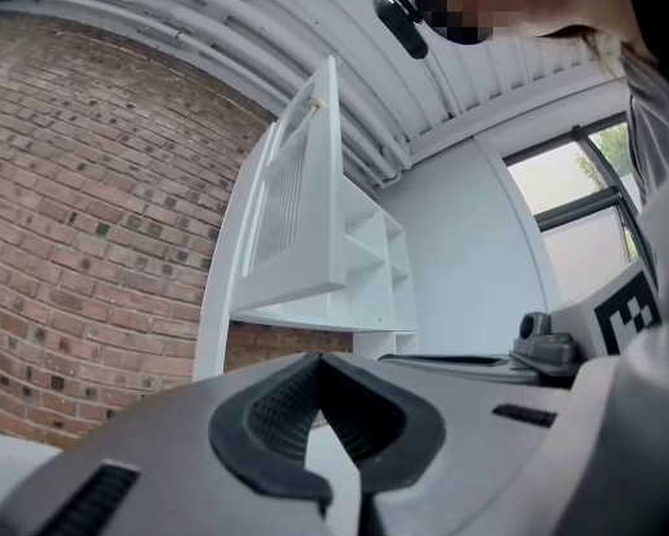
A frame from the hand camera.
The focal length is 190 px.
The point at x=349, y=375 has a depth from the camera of 8 centimetres.
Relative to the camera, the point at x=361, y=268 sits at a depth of 102 centimetres.
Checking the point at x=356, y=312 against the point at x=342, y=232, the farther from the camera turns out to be the point at x=356, y=312.
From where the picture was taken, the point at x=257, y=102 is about 97 centimetres away.
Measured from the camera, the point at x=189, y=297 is 53 centimetres away.
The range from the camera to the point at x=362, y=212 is 108 centimetres.
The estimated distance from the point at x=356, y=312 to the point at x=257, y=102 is 146 centimetres.
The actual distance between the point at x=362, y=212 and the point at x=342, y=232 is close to 97 centimetres.
